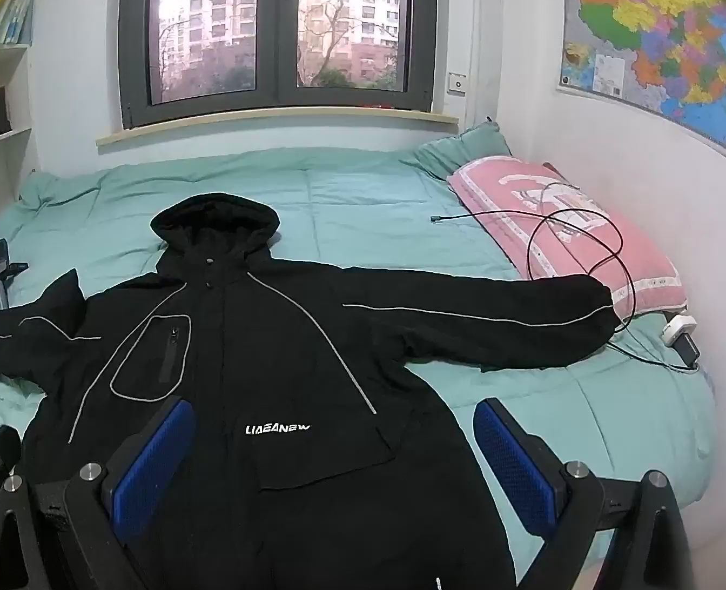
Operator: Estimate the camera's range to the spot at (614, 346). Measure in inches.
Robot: 20.1
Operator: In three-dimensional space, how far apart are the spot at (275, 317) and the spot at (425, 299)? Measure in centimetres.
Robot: 24.9
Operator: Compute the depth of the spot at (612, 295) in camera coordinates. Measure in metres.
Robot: 0.525
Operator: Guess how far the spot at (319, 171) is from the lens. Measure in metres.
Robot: 1.085
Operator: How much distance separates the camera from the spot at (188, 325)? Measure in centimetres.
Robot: 47.4
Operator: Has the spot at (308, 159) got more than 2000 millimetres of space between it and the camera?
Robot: nope
